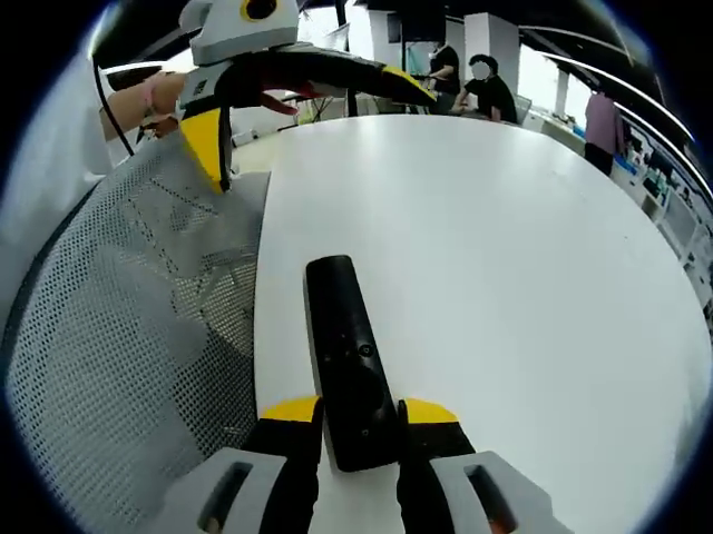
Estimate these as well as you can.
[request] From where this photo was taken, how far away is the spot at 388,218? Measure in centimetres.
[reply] 24 cm.
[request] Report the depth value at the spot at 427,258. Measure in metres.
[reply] 0.20 m.
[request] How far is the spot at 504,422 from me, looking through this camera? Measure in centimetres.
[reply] 11 cm.
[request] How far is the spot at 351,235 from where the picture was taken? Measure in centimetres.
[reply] 23 cm.
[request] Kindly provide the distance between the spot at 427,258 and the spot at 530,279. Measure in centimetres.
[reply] 10 cm.
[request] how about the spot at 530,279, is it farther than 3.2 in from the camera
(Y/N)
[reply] Y.
